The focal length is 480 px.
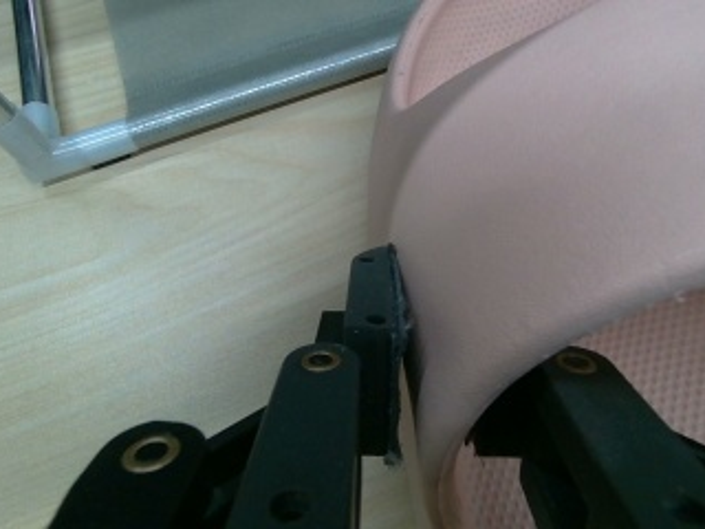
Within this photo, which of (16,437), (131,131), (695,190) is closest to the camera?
(695,190)

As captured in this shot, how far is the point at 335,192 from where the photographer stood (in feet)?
0.542

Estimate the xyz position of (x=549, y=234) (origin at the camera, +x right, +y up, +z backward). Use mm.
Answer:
(28, 4, -67)

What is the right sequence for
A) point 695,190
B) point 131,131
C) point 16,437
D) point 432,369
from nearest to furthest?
point 695,190 < point 432,369 < point 16,437 < point 131,131

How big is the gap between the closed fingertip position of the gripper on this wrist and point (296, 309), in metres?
0.051

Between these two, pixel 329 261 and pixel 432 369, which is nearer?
pixel 432 369

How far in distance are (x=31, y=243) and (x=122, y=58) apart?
8.1 cm

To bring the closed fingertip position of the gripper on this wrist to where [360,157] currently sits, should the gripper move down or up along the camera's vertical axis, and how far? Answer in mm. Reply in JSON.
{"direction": "up", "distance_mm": 45}

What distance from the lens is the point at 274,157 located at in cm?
17.3

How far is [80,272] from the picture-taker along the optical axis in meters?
0.160

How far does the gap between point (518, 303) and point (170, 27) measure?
19.3 cm

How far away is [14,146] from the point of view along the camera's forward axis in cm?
15.6

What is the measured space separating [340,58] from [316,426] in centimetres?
15.2

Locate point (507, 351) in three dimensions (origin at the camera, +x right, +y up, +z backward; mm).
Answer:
(22, -12, -66)

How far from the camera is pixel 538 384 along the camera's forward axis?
0.070 metres

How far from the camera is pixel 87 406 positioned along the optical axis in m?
0.143

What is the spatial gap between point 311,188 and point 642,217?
0.121 metres

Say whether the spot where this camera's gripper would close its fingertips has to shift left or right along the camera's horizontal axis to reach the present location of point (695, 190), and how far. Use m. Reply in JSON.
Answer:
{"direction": "right", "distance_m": 0.025}

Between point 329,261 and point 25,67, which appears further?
point 25,67

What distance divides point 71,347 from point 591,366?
0.478 feet

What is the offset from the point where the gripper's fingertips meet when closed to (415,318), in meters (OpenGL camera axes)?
(-0.005, -0.002, 0.026)

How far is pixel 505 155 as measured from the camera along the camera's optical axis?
7.8 cm

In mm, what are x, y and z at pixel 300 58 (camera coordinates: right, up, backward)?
(-19, 77, -179)

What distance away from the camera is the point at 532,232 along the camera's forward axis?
6.9 centimetres

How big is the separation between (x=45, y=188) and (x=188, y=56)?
0.072 meters

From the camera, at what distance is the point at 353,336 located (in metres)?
0.079

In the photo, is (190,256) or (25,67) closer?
(190,256)
